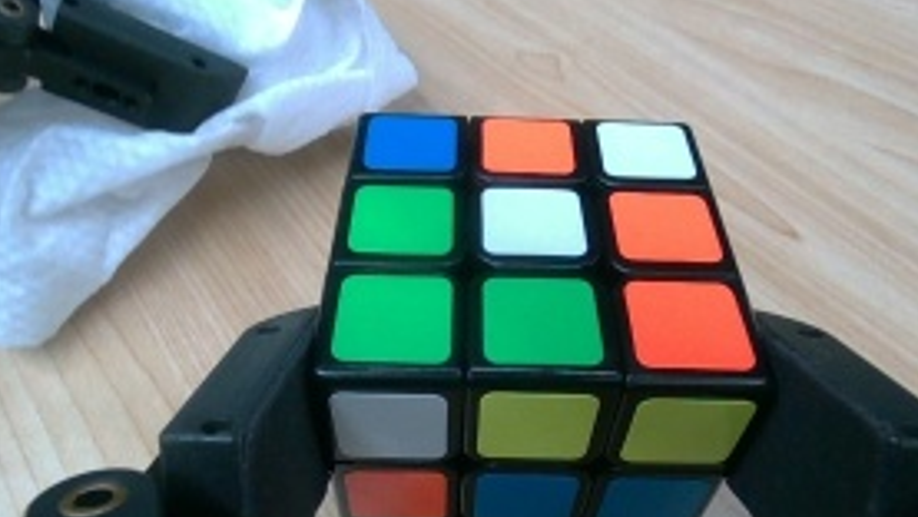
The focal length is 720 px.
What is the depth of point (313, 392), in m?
0.078
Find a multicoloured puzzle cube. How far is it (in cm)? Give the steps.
Pixel: (541, 376)
Endpoints: (320, 339), (760, 352)
Size in pixels = sqrt((760 - 320)^2 + (352 - 339)^2) = 440 px
Physical size: about 4.8 cm
Depth = focal length * physical size / size in pixels = 720 * 4.8 / 440 = 7.9 cm
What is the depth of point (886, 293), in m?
0.179
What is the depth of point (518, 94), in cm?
23.3
